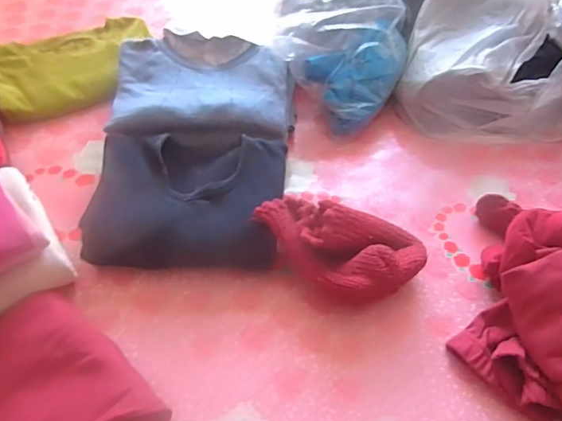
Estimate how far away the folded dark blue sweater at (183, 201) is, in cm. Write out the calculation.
Edge pixels: (93, 193), (283, 193)
Actual size ~ 29.1 cm
Size in pixels = 283 - 93 = 190 px
Focal length ~ 470 px
Depth = focal length * actual size / size in pixels = 470 * 29.1 / 190 = 72.0 cm
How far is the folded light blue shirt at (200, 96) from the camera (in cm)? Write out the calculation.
Edge pixels: (116, 86), (292, 93)
Actual size ~ 30.4 cm
Size in pixels = sqrt((292 - 116)**2 + (93 - 86)**2) = 176 px
Depth = focal length * actual size / size in pixels = 470 * 30.4 / 176 = 81.2 cm
